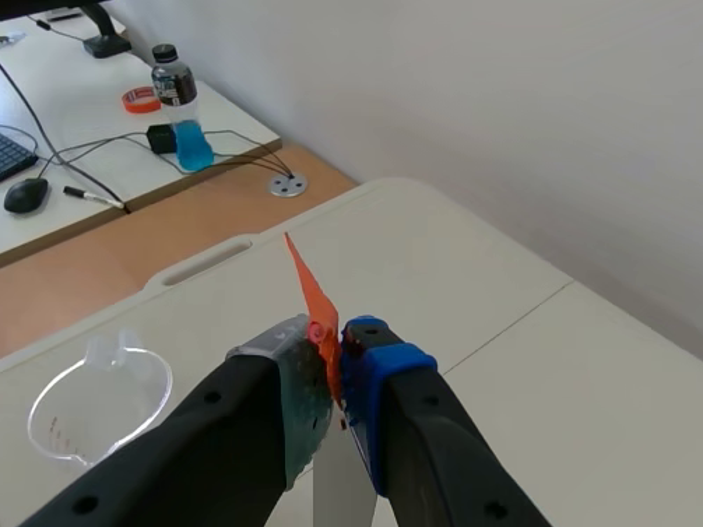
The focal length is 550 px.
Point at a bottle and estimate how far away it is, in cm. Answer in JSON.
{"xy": [174, 76], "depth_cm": 91.6}
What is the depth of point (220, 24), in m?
1.12
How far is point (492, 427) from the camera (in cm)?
43.7
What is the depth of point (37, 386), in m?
0.47
